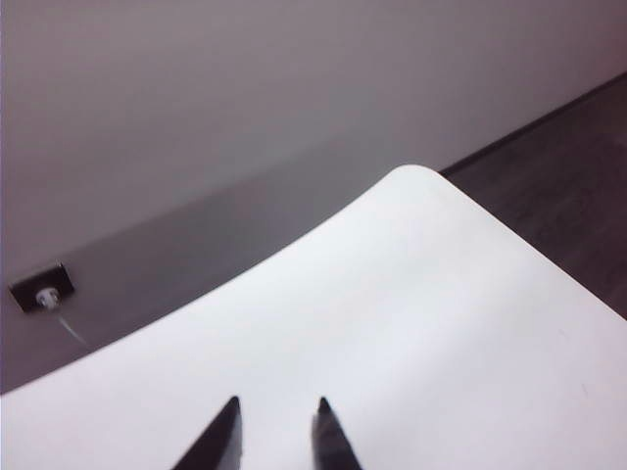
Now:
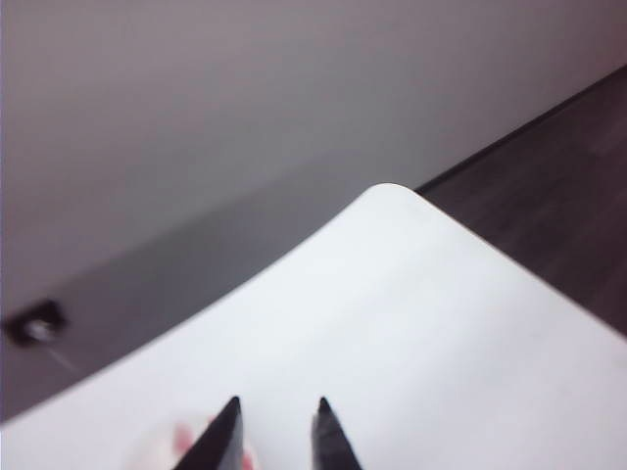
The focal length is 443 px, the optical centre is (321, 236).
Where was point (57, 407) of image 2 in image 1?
[61, 379]
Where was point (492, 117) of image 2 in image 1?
[518, 102]
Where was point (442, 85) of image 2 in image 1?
[469, 66]
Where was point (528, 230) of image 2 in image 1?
[548, 222]
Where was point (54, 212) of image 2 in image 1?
[65, 178]
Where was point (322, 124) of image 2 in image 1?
[344, 101]
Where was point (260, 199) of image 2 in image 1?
[275, 175]
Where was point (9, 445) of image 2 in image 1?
[9, 416]
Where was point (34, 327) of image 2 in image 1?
[44, 294]
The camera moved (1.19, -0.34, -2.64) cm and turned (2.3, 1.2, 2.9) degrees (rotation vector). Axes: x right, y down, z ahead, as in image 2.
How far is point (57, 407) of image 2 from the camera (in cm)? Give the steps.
Match in image 1: (61, 379)
Lens distortion: small
Corrected for the turn = (61, 379) rotated by (-2.3, -1.2, -2.9) degrees = (53, 415)
Shift in y = 415 - 407 = 8 px, too small to triangulate
Depth by eye: about 41.3 cm
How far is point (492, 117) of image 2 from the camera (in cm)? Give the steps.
Match in image 1: (518, 102)
Lens distortion: small
Corrected for the turn = (518, 102) rotated by (-2.3, -1.2, -2.9) degrees = (498, 113)
Shift in x = 498 - 492 = 6 px, too small to triangulate
Depth by eye: about 166.1 cm
